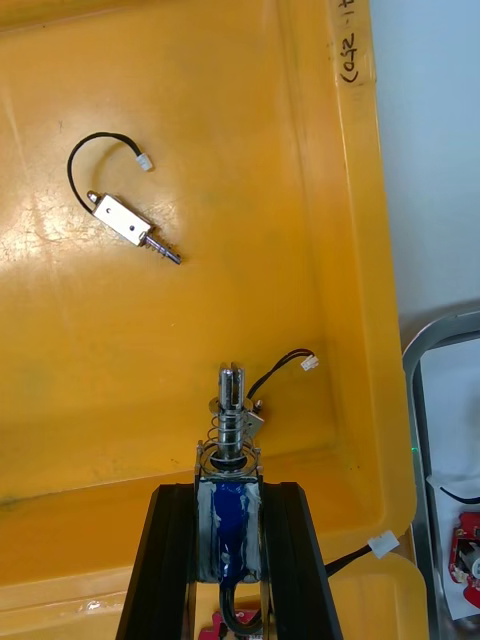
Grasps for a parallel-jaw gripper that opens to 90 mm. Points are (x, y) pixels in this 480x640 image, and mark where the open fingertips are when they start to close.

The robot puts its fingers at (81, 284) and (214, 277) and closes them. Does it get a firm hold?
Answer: No

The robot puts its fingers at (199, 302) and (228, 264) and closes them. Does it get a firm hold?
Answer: No

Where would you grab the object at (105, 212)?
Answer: [[117, 251], [151, 196]]

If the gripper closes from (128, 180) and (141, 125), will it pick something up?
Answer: Yes

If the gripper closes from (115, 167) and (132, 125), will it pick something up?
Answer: Yes

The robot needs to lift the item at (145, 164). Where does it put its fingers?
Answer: [[111, 168], [131, 116]]

